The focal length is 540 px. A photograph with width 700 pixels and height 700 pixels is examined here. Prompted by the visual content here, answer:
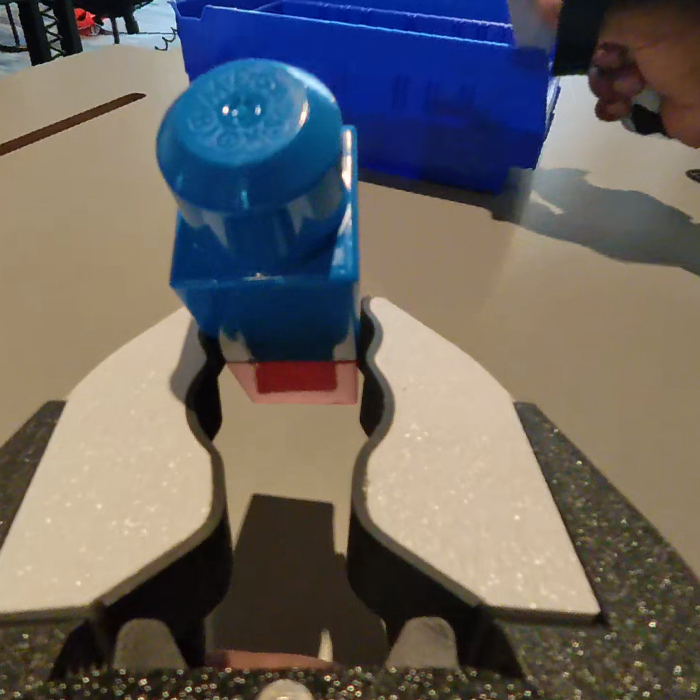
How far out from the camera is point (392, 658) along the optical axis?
0.196 ft

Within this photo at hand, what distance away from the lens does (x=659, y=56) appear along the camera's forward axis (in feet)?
1.096

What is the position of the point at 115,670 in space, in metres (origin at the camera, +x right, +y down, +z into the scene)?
(-0.027, 0.036, 0.057)

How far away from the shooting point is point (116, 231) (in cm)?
33.6

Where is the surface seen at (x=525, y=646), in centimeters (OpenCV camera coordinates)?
(1.9, 3.3, 6.2)

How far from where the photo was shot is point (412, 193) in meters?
0.418

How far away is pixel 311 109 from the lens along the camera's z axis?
0.234ft

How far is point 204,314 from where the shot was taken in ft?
0.312

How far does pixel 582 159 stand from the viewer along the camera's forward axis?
499 millimetres

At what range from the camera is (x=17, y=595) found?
0.059 meters

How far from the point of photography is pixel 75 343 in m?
0.254
